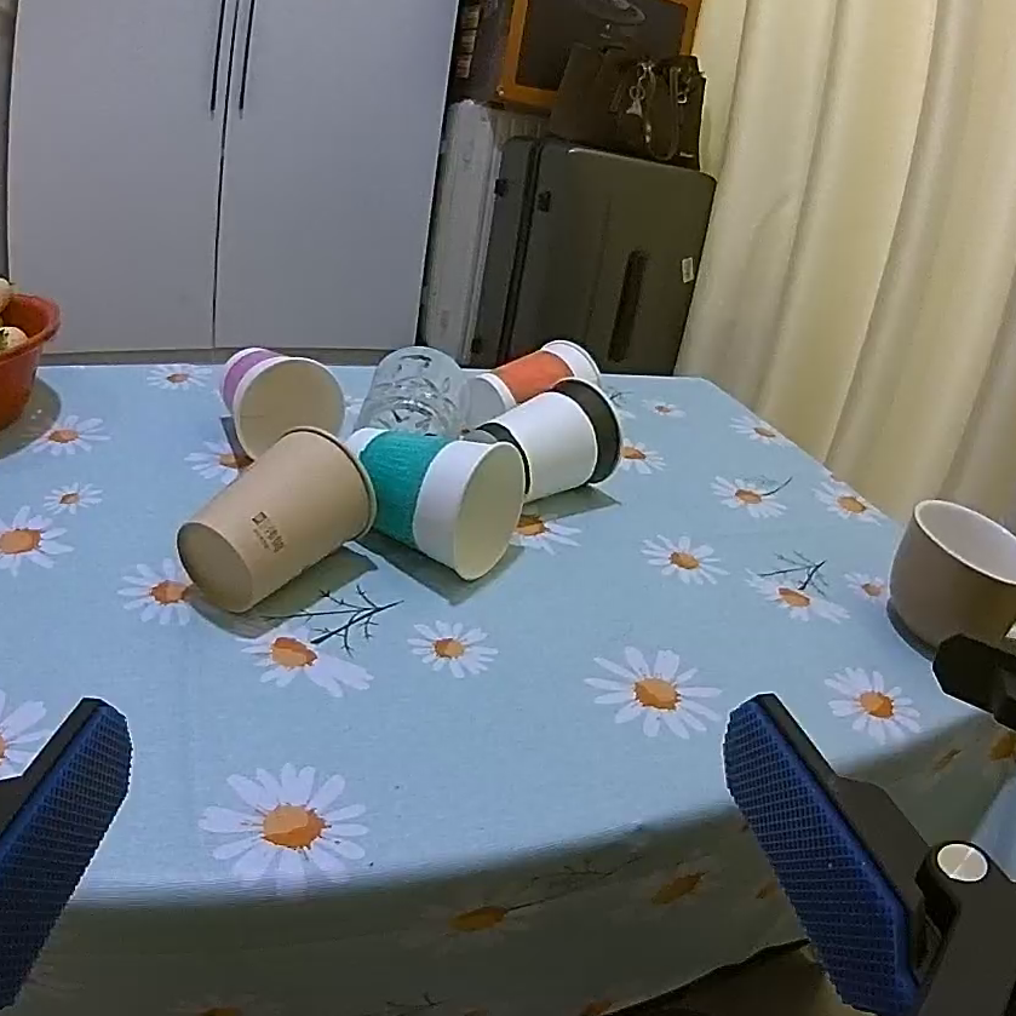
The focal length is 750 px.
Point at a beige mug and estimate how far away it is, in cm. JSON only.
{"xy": [963, 575], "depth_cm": 35.4}
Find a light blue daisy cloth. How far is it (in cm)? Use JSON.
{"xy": [425, 816], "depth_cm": 26.7}
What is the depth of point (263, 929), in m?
0.231
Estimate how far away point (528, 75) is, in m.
1.339
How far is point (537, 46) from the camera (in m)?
1.309
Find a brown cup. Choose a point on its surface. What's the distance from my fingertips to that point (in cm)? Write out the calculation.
Where the fingertips would meet: pixel (430, 692), depth ≈ 13.1 cm
Brown cup: pixel (304, 499), depth ≈ 36.1 cm
Forward = object depth - fingertip depth = 36.1 - 13.1 = 23.0 cm
Right of the fingertips ≈ -6.2 cm
Down from the fingertips ≈ -3.4 cm
Total distance = sqrt(forward^2 + right^2 + down^2) = sqrt(23.0^2 + (-6.2)^2 + (-3.4)^2) = 24.1 cm
